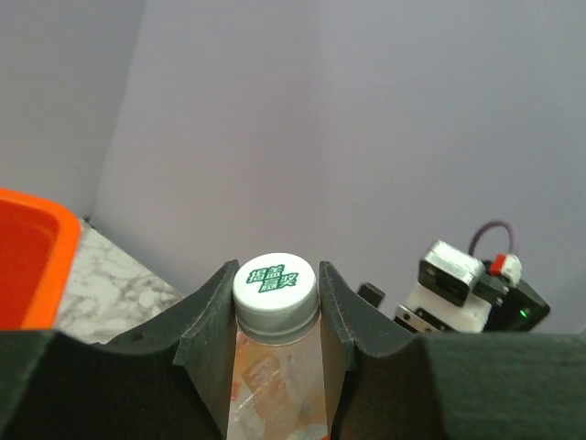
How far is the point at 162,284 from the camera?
86.4cm

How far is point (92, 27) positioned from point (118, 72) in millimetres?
117

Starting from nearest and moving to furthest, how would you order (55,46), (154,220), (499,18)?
(499,18)
(55,46)
(154,220)

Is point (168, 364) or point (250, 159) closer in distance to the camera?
point (168, 364)

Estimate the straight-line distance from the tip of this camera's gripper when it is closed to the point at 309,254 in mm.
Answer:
620

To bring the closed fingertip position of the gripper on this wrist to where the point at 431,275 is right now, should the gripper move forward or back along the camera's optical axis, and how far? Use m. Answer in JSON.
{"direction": "forward", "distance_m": 0.137}

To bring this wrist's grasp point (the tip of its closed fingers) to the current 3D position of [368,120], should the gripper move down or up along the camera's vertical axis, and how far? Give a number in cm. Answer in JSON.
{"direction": "up", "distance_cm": 20.5}

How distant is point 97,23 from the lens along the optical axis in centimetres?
64.9

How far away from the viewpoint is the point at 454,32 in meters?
0.553

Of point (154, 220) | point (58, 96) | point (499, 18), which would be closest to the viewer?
point (499, 18)

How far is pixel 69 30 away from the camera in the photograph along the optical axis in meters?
0.614

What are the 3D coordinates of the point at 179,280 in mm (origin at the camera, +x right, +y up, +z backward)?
(-292, -142, -900)

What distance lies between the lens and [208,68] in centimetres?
72.1

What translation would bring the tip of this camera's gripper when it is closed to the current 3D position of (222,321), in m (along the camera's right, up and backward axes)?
(-0.015, -0.009, 0.044)

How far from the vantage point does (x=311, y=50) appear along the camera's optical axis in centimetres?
64.0

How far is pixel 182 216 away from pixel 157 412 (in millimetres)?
834

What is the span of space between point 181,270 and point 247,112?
434mm

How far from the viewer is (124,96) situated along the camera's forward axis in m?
0.810

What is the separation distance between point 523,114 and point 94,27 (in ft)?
2.478

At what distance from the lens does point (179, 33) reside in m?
0.719

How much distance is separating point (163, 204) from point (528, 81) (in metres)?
0.769

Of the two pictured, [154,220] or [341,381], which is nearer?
[341,381]

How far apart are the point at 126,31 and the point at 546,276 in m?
0.917

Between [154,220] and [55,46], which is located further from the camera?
[154,220]

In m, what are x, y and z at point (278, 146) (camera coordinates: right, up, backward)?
(-0.034, 0.156, -0.718)

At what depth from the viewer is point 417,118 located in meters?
0.612

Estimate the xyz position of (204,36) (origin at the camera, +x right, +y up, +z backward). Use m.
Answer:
(-0.181, 0.372, -0.703)
